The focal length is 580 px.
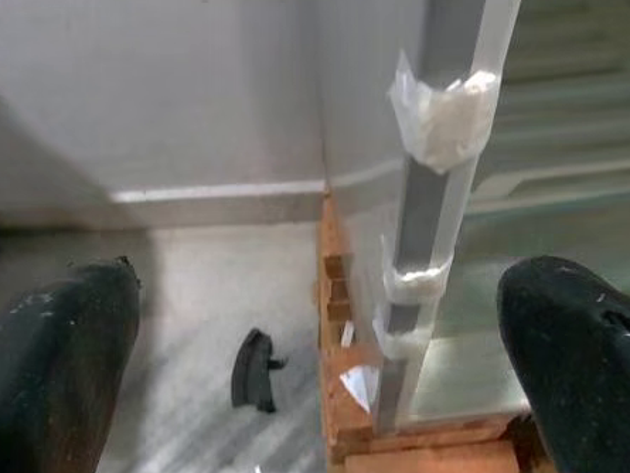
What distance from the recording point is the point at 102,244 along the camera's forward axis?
965mm

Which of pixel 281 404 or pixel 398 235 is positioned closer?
pixel 398 235

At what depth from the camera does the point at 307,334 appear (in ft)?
2.847

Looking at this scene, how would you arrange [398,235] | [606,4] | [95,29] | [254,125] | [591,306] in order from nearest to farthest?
[591,306] < [398,235] < [606,4] < [95,29] < [254,125]

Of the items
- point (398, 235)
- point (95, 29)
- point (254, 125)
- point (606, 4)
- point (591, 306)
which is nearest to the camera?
point (591, 306)

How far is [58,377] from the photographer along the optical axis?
64 mm

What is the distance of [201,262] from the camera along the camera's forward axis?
3.079 feet

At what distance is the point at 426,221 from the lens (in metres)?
0.264

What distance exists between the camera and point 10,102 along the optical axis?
76.5 cm

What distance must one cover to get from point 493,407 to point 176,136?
0.554m

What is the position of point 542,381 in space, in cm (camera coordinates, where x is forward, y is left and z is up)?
(8.9, -3.5, -2.2)

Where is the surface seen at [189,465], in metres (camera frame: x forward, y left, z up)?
(0.776, 0.174, -0.314)

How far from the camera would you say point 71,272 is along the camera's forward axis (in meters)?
0.084

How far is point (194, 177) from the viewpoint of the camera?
90.0 cm

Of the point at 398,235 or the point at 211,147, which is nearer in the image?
the point at 398,235

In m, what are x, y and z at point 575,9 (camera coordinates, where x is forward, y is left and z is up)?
(0.481, -0.209, 0.183)

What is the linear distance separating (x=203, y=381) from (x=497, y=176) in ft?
1.912

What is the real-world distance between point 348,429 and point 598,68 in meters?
0.412

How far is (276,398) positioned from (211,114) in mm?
411

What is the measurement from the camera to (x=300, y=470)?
2.506 ft

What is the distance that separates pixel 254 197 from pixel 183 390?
317 millimetres

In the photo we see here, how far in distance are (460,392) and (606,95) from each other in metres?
0.288

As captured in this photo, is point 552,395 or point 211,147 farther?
point 211,147
